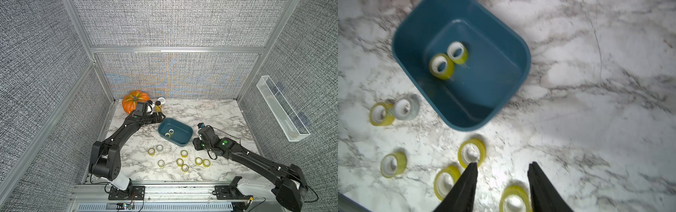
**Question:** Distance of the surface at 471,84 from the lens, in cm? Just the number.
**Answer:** 25.2

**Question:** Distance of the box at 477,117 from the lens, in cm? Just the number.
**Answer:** 23.7

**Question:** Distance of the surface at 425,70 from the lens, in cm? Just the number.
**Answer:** 26.2

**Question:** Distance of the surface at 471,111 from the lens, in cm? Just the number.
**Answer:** 24.1

